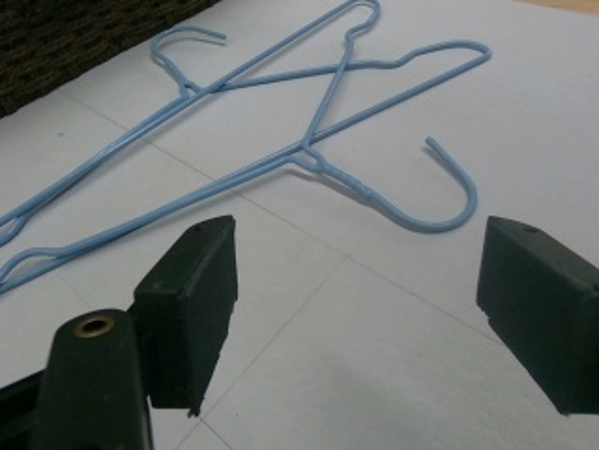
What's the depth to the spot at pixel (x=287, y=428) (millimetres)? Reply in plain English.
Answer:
The spot at pixel (x=287, y=428) appears at a camera distance of 149 mm.
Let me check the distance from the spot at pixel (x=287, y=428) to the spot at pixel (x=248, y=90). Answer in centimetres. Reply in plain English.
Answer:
A string stretched from the spot at pixel (x=287, y=428) to the spot at pixel (x=248, y=90) would measure 23.0 cm.
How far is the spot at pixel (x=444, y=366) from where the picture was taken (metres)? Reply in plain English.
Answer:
The spot at pixel (x=444, y=366) is at a depth of 0.155 m.
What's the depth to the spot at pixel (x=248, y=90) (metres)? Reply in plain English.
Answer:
Along the camera's viewing axis, the spot at pixel (x=248, y=90) is 0.298 m out.
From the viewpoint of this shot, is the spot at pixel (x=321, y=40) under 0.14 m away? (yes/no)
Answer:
no
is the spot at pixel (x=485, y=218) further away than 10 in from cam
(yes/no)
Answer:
no
